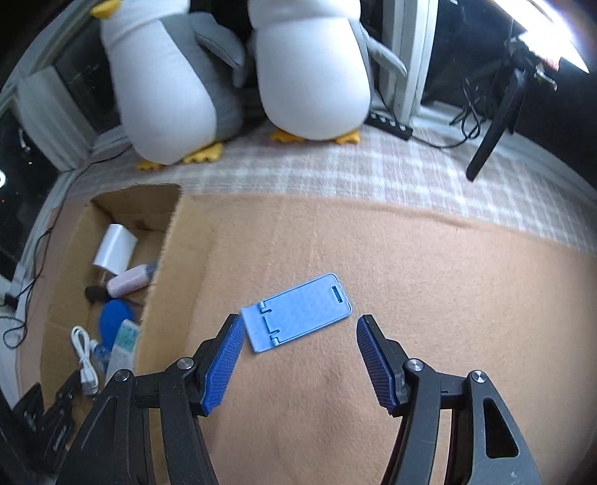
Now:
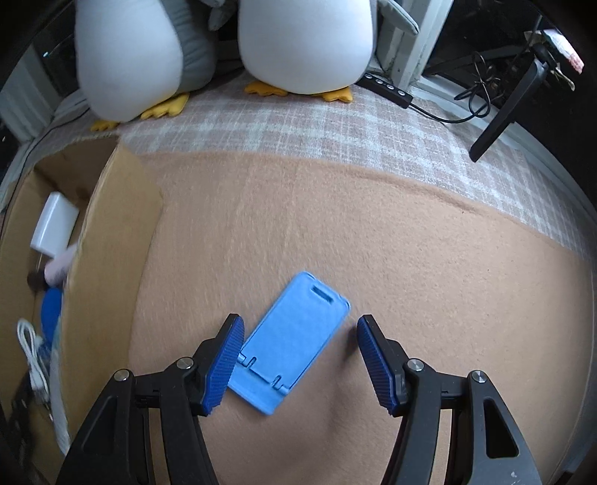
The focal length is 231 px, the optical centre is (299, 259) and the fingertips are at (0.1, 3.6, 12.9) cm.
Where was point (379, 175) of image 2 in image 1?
[382, 206]
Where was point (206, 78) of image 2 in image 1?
[237, 128]
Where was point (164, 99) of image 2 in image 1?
[203, 147]
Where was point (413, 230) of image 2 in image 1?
[410, 248]
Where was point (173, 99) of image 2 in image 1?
[210, 146]
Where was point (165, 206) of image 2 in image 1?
[216, 237]
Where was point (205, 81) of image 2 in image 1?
[236, 130]
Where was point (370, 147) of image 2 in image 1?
[375, 183]
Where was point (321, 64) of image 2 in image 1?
[329, 113]
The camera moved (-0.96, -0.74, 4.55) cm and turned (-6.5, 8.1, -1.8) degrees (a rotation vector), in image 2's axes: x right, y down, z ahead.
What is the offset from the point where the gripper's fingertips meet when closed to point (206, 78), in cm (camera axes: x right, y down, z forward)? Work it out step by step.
Same point in image 1: (237, 128)
Lens distortion: too large to triangulate
Estimated depth ≈ 16.7 cm
Right of the camera ≈ -9.5 cm
Down from the camera ≈ -18.3 cm
From the fingertips = (right, down, depth) - fingertips = (-9.5, -18.3, 16.7) - (0.1, 3.6, 12.9) = (-9.6, -21.9, 3.8) cm
Between the fingers? no
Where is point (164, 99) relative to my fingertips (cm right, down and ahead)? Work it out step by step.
Same point in image 1: (203, 147)
Lens distortion: too large to triangulate
Estimated depth ≈ 16.4 cm
Right of the camera ≈ -13.9 cm
Down from the camera ≈ -16.4 cm
From the fingertips = (right, down, depth) - fingertips = (-13.9, -16.4, 16.4) - (0.1, 3.6, 12.9) = (-14.0, -20.0, 3.5) cm
Between the fingers? no
